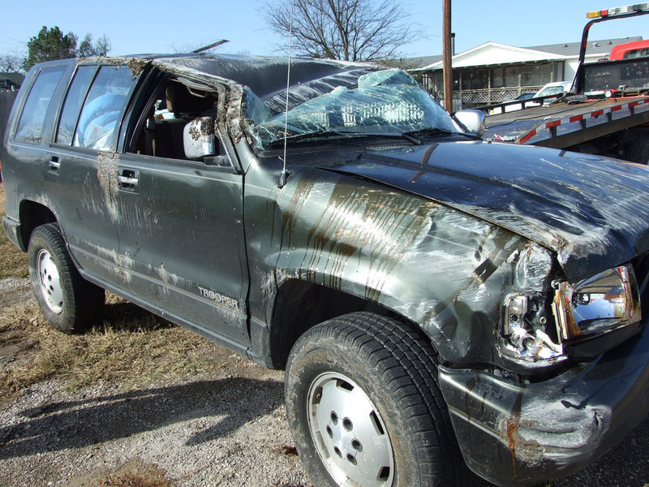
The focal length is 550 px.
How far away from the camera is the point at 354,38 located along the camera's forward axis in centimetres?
3216

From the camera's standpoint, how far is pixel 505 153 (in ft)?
8.77

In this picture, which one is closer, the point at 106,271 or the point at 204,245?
the point at 204,245

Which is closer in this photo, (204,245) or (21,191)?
(204,245)

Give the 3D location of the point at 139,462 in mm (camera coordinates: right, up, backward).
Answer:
(-896, -1057, -2637)

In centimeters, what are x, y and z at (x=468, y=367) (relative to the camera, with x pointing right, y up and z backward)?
(45, -39, -171)

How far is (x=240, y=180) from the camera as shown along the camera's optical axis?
7.94ft

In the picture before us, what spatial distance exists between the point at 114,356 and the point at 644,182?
131 inches

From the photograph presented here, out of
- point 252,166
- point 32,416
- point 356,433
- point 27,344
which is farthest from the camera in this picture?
point 27,344

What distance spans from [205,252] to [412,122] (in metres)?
1.44

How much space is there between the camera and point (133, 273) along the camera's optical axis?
318 centimetres

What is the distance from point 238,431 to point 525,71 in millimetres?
38963

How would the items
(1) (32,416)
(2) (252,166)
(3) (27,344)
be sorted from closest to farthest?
1. (2) (252,166)
2. (1) (32,416)
3. (3) (27,344)

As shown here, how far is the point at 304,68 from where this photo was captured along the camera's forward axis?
128 inches

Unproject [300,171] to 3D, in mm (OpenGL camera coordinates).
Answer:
(-100, 299, -2273)

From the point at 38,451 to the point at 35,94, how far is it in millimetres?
2709

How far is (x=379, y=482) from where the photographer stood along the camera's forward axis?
6.57ft

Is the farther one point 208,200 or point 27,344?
point 27,344

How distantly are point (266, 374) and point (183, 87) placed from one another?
1855mm

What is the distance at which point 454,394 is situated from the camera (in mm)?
1707

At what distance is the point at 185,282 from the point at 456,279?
1.57 metres

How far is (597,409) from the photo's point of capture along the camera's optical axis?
158 cm

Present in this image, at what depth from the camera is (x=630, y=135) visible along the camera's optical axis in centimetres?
765
